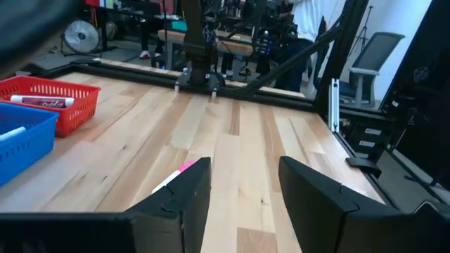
- If the end effector travels 9 centimeters straight along where it's pointed, does it stop short of the blue basket at x=29, y=140?
(1) No (2) Yes
- (2) Yes
- To get my fingers lined up with the blue basket at x=29, y=140, which way and how far do I move sideways?
(1) 26 centimeters left (2) 26 centimeters right
- (1) 26 centimeters left
